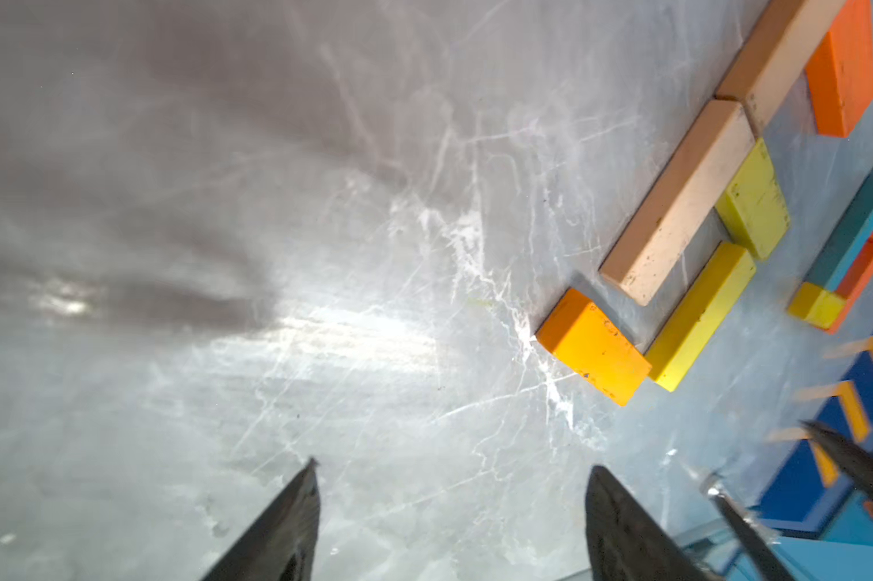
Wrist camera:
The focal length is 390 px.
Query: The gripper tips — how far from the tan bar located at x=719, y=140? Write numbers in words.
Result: Seventeen centimetres.
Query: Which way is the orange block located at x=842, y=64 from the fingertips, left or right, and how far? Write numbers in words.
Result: Right twenty centimetres.
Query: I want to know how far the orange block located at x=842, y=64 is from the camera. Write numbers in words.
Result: Nineteen centimetres.
